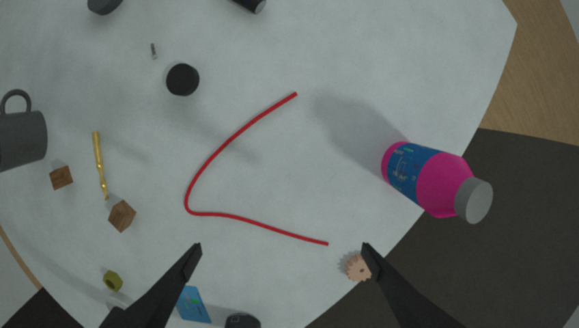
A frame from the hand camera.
Question: Depth estimate for the bolt at column 153, row 52, please. Round it.
Answer: The camera is 19 centimeters from the bolt at column 153, row 52.

Question: how far behind the cap at column 182, row 80, depth-wise, is the point at column 369, row 231? Round it.
Answer: It's 5 centimeters farther away.

Question: How much distance separates the camera from the block at column 121, row 216? Round it.
Answer: About 21 centimeters from the camera.

Question: Less than 10 centimeters between the lens and the gear at column 356, row 268?
Answer: no

Question: Tell me the distance from the camera to the bottle at column 436, row 181. Round it.
Answer: Approximately 13 centimeters.

Question: The card at column 192, row 305 — depth? Round it.
Answer: It's roughly 26 centimeters from the lens.

Question: I'd like to know the distance between the block at column 121, row 216 and the bottle at column 436, row 181. Round it.
Answer: About 32 centimeters.

Question: Can you tell how far the point at column 442, row 251 is from the camera? Round it.
Answer: 48 centimeters or so.

